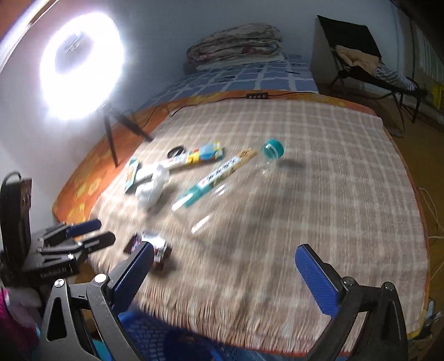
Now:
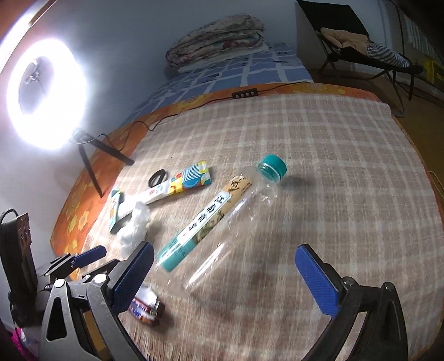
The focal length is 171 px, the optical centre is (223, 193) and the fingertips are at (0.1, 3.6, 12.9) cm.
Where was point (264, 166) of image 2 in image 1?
[267, 146]
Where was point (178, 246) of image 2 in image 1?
[196, 189]
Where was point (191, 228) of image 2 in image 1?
[209, 178]
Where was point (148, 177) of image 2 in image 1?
[167, 151]
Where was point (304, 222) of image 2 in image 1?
[294, 191]
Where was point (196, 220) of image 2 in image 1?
[213, 173]
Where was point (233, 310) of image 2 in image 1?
[232, 253]
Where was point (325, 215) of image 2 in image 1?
[312, 188]
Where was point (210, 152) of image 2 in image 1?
[223, 137]
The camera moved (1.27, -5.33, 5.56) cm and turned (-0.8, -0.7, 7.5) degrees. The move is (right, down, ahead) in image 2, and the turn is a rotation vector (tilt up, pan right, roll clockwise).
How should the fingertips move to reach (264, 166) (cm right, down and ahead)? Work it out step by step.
Same point in image 1: (267, 146)
Lens distortion: too large to triangulate
Estimated depth ≈ 19.7 cm
Right of the camera ≈ 4.9 cm
Down from the camera ≈ -3.2 cm
Offset = (right, down, depth) − fingertips = (4.9, -3.2, 19.7) − (0.1, 3.6, 12.9) = (4.8, -6.8, 6.8) cm
Between the fingers? no
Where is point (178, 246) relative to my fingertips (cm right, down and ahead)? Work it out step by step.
Same point in image 1: (196, 189)
Lens distortion: small
Without the rotation = (196, 189) rotated by (0.8, 0.7, -7.5) degrees = (198, 190)
Disparity in y = 190 − 246 = -56 px
Pixels from centre = 190 − 193 = -3 px
Depth = (focal length × move down − pixels from centre × move ahead) / disparity = (171 × (-5.33) − (-3) × 5.56) / (-56) = (-911.43 − (-16.68)) / (-56) = -894.75 / (-56) = 16.0 cm
Right of the camera ≈ -4.4 cm
Down from the camera ≈ 5.3 cm
Offset = (right, down, depth) − fingertips = (-4.4, 5.3, 16.0) − (0.1, 3.6, 12.9) = (-4.5, 1.7, 3.1) cm
Between the fingers? no
